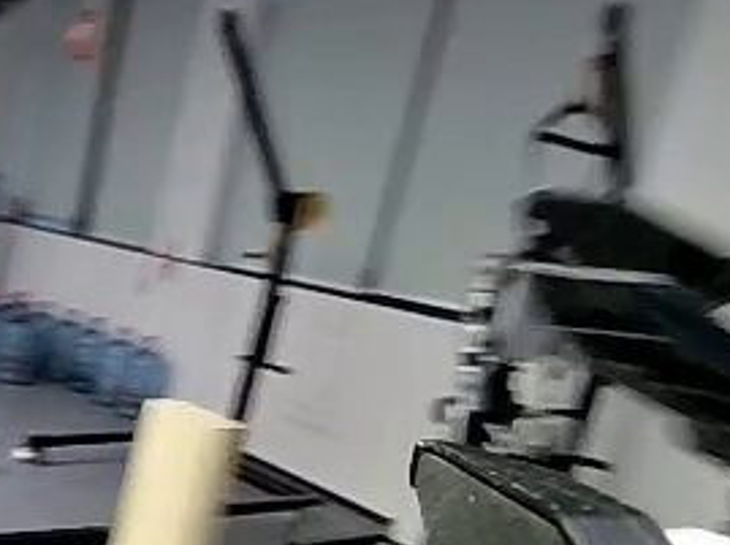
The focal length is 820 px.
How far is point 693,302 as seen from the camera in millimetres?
278

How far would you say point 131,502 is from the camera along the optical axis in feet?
1.01

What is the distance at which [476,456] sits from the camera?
0.10m

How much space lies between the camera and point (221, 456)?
0.30 metres

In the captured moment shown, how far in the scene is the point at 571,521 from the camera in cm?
7.4
